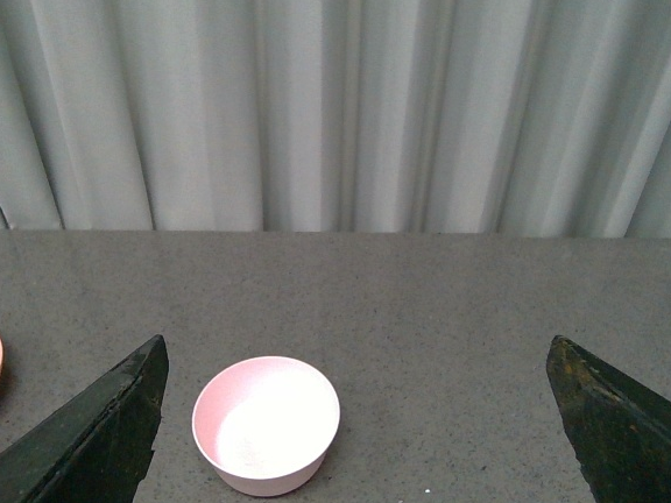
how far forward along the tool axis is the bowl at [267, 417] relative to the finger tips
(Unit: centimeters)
That'd be 21.7 centimeters.
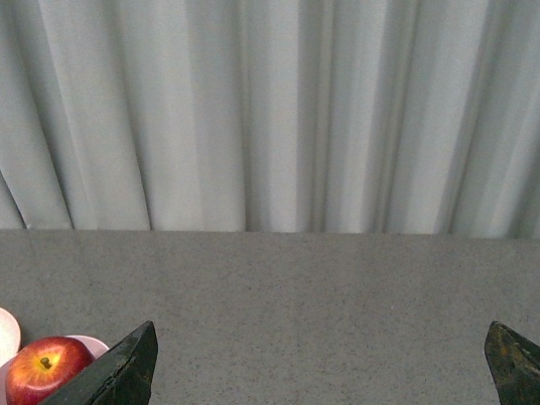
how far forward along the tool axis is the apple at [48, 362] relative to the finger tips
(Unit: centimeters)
That'd be 17.6 centimeters.
